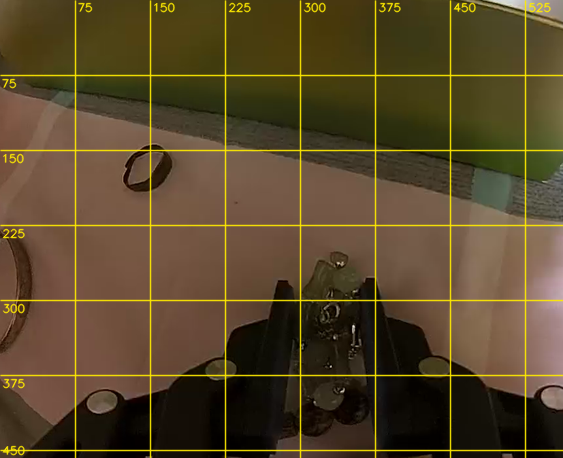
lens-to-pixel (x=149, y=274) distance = 5.6 in
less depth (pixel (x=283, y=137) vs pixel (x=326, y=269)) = pixel (x=326, y=269)
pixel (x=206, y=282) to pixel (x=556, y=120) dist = 5.0 in
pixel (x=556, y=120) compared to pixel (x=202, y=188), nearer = pixel (x=556, y=120)
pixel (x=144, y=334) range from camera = 5.3 in
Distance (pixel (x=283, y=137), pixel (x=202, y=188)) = 1.4 in
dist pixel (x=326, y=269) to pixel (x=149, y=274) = 2.5 in
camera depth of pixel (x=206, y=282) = 5.4 in
